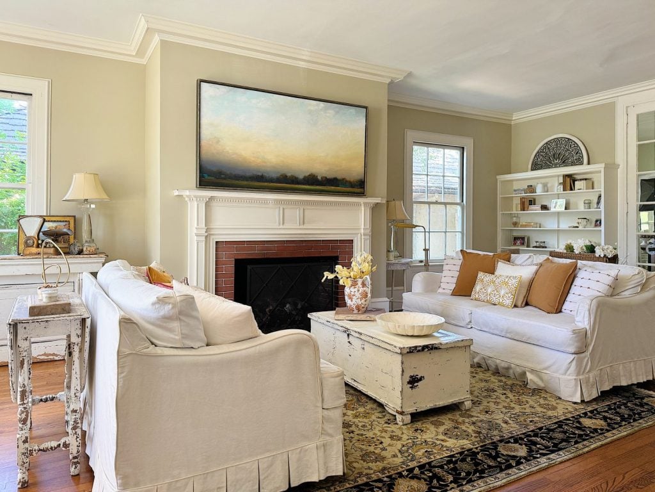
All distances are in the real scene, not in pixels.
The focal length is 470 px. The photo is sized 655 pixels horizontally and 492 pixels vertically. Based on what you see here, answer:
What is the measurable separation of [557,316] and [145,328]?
274cm

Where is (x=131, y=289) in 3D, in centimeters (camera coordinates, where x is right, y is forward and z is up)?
(-85, 202, -19)

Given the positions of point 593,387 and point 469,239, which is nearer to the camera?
point 593,387

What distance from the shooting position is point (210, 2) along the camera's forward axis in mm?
3566

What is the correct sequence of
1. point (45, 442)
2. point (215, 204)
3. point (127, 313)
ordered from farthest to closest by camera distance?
point (215, 204), point (45, 442), point (127, 313)

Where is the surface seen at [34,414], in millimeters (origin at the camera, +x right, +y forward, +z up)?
(-1722, 2750, -988)

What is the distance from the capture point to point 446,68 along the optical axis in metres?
5.03

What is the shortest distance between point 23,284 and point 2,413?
55.5 inches

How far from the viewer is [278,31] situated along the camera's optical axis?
161 inches

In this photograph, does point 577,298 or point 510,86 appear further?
point 510,86

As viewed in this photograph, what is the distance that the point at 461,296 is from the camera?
13.6 ft

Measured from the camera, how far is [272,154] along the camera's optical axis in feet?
14.7

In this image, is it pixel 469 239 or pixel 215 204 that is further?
pixel 469 239

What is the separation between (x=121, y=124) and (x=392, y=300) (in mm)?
3498

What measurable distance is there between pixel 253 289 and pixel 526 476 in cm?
292

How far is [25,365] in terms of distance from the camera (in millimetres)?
1958

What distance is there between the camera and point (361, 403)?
9.57 feet

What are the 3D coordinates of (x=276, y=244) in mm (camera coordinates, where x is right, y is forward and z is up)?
(-498, 4523, 15)

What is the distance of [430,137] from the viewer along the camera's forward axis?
634 cm

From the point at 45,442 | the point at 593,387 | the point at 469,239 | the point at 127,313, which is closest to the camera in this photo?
the point at 127,313

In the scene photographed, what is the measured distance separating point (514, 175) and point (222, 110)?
4.37 metres

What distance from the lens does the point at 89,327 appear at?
6.95ft

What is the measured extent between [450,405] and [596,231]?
4263 mm
